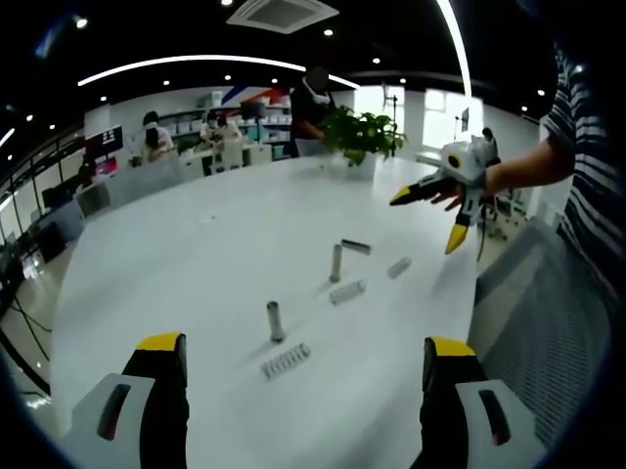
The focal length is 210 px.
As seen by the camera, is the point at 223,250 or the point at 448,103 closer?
the point at 223,250

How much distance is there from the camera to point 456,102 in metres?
2.496

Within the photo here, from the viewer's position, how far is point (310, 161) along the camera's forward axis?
1.246m

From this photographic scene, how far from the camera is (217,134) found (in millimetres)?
3181

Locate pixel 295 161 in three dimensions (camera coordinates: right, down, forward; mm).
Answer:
(-87, -527, 1260)

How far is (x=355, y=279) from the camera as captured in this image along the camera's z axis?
1.002 ft

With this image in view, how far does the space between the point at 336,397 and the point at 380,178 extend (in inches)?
36.51

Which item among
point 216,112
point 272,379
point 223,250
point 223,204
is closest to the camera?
point 272,379

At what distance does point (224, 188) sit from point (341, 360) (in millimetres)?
769

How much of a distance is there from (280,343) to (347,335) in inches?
3.07

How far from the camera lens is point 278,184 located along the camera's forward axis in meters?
0.772

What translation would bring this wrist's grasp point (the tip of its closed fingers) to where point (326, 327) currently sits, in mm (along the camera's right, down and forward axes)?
(17, 42, 116)

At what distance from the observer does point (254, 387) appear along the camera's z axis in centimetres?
16.3

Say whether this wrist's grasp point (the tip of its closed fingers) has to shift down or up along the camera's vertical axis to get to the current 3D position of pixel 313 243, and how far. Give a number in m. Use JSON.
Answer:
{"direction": "up", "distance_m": 0.058}

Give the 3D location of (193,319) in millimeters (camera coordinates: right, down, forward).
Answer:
(-154, 102, 231)

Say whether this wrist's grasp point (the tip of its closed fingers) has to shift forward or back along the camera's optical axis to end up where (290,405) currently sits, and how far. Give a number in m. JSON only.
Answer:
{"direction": "forward", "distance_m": 0.033}

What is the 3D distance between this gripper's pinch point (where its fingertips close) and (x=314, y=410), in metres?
0.099

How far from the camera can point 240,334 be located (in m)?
0.220

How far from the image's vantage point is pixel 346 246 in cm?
38.6

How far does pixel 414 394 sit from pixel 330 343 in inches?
4.42

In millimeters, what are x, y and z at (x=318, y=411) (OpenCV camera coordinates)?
(8, 155, 144)

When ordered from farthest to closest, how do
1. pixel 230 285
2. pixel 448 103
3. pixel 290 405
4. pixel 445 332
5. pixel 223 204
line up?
pixel 448 103 > pixel 223 204 > pixel 230 285 > pixel 445 332 > pixel 290 405

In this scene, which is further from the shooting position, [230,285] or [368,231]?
[368,231]

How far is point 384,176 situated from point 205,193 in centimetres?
82.5

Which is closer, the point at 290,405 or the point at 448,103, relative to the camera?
the point at 290,405

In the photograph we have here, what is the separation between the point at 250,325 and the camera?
23.2 centimetres

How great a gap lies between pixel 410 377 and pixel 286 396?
0.422 ft
